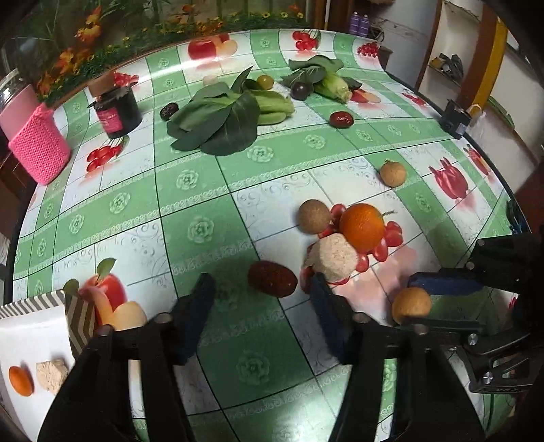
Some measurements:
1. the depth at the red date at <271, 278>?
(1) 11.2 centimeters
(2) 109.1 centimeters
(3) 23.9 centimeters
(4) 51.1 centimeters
1
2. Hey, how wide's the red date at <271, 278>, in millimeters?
19 millimeters.
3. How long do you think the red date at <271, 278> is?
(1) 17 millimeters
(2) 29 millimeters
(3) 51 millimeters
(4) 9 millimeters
2
